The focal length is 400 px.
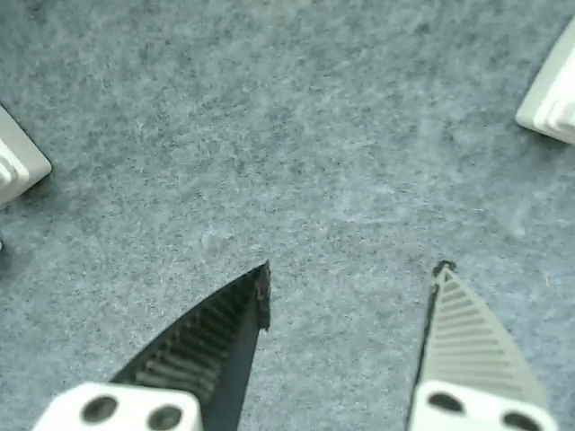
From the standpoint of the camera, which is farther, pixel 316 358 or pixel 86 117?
pixel 316 358

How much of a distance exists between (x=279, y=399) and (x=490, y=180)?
0.548ft

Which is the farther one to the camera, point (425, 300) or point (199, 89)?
point (425, 300)

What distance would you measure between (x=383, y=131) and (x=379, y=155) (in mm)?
11

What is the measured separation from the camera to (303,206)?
197 mm

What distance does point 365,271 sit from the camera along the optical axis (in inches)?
8.13

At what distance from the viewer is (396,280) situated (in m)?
0.207

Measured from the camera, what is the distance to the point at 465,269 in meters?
0.202

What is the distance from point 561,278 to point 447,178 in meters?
0.079

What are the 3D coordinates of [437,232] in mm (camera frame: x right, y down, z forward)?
(73, 8, 196)

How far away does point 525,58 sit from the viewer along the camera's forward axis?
167 millimetres

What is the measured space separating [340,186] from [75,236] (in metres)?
0.140

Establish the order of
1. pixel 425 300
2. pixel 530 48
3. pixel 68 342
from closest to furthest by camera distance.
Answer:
pixel 530 48, pixel 425 300, pixel 68 342

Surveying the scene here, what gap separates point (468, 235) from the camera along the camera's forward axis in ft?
0.641

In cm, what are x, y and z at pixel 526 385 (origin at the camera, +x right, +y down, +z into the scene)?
(4.5, 3.2, 7.7)

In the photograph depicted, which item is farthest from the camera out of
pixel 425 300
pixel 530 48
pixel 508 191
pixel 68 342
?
pixel 68 342

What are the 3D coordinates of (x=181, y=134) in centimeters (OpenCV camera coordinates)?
(-4.9, -3.8, 18.9)

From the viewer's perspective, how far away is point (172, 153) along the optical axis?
0.193 m

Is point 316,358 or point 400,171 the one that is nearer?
point 400,171

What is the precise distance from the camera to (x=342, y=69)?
17.4cm

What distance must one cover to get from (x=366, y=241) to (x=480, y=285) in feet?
0.204

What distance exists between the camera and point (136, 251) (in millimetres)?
212

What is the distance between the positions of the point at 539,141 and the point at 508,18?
54 millimetres
